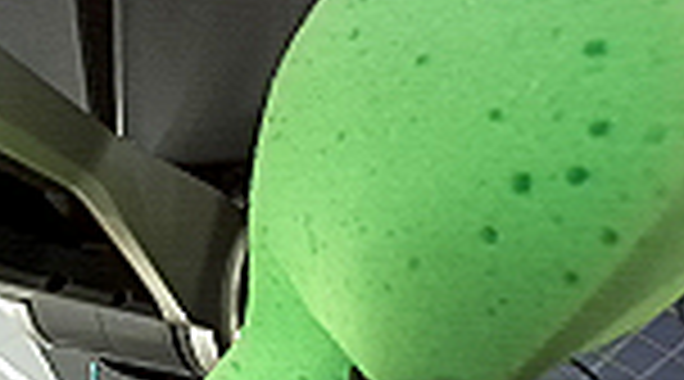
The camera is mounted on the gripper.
Is the distance from the camera to point (187, 242) smaller than the distance from the camera to point (47, 178)? Return JSON. -> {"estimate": false}
Is the distance from the camera to point (88, 160) smaller than the distance from the camera to point (74, 15)? Return JSON. -> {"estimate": true}
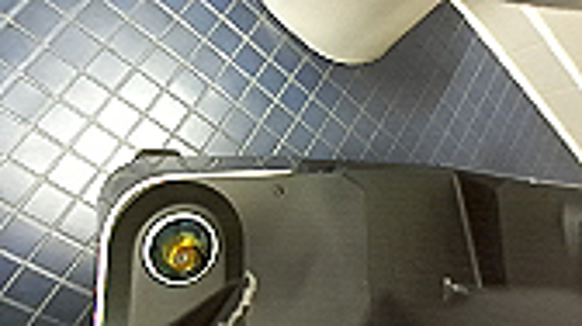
Is the distance from the camera to point (320, 244) smaller than the distance from the camera to point (438, 130)? Return JSON. -> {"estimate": true}
Is the distance from the camera to point (299, 241) smaller than the distance from the camera to point (375, 19)? Return JSON. -> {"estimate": true}
